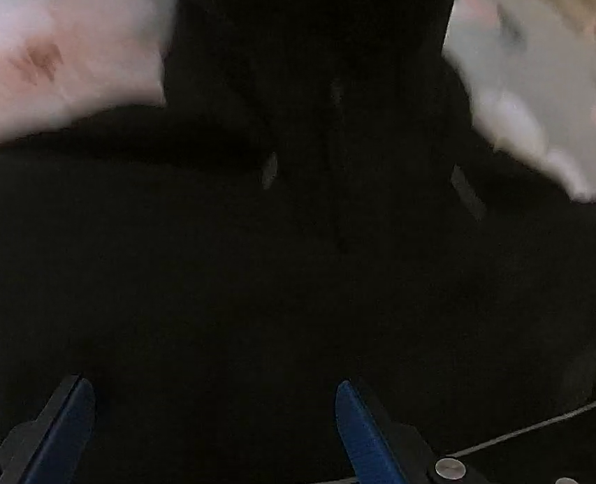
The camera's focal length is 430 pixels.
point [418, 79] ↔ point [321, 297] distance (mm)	175
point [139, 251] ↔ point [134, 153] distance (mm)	57
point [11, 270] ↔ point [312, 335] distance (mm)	142
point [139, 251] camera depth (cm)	18.6
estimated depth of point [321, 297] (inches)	8.1
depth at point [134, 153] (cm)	20.9
